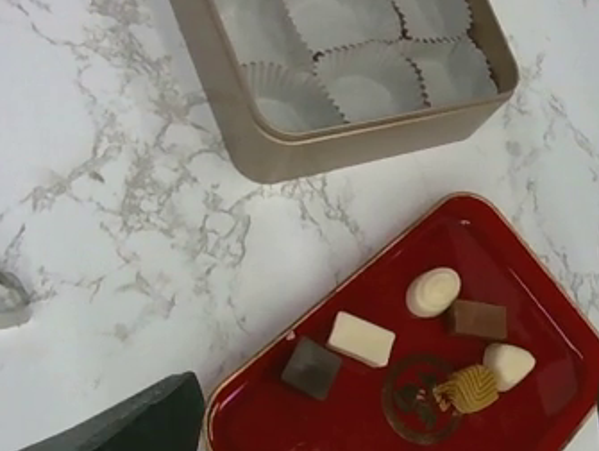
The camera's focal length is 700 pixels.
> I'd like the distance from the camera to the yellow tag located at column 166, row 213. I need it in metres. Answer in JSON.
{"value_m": null}
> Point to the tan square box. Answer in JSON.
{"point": [342, 147]}
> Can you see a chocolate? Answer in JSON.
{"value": true}
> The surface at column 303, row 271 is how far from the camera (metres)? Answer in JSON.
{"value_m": 0.423}
